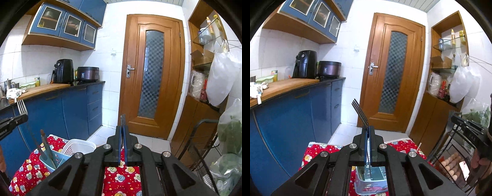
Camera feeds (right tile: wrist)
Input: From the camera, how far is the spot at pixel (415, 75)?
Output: 121.9 cm.
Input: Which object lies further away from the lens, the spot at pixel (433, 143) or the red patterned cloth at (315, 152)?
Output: The spot at pixel (433, 143).
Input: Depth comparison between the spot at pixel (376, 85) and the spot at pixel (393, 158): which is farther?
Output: The spot at pixel (376, 85).
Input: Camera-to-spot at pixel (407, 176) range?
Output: 5.3 cm.
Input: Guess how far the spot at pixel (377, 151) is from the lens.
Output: 7.6 cm.
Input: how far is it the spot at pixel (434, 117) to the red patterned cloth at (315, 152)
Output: 115.2 cm.
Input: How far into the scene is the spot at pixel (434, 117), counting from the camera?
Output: 88.3 cm.
